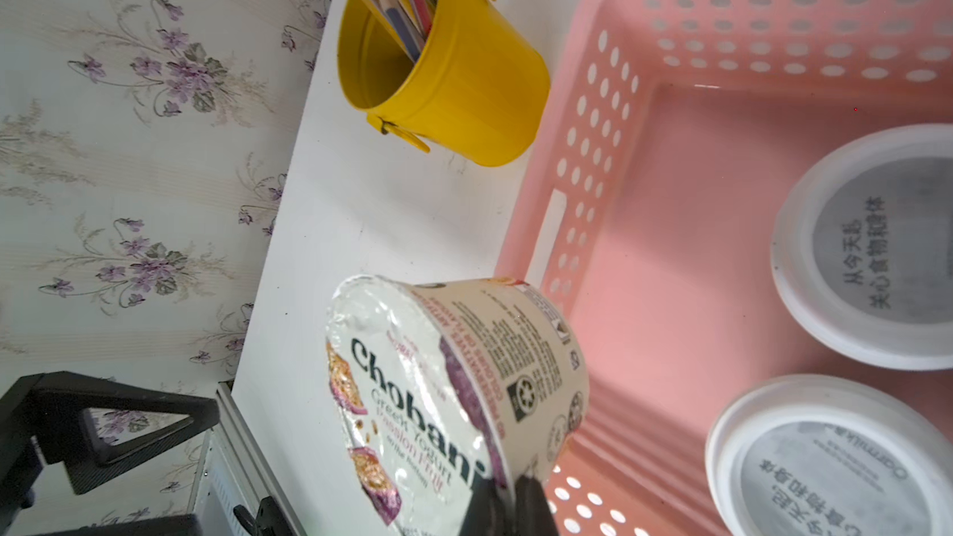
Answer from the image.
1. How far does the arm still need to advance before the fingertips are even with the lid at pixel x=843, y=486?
2.3 cm.
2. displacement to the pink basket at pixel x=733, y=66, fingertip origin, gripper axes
Right: 12.4 cm, up: 9.3 cm, forward: 16.6 cm.
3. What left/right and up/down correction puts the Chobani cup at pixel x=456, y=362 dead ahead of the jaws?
Left: 1.0 cm, up: 3.2 cm.
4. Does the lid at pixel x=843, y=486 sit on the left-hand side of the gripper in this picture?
No.
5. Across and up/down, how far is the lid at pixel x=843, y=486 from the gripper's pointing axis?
Right: 11.4 cm, down: 2.4 cm.
